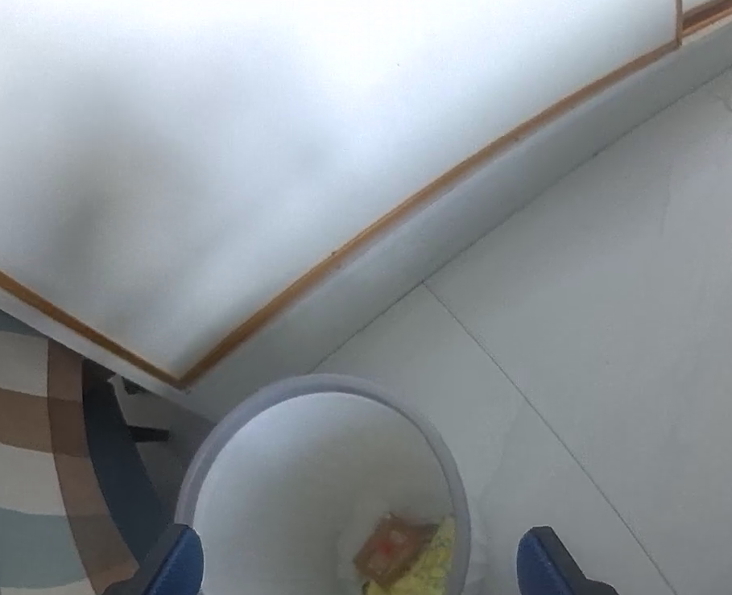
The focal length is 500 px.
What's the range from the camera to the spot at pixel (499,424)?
0.457 meters

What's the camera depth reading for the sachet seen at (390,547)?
0.386 meters

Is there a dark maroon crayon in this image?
no

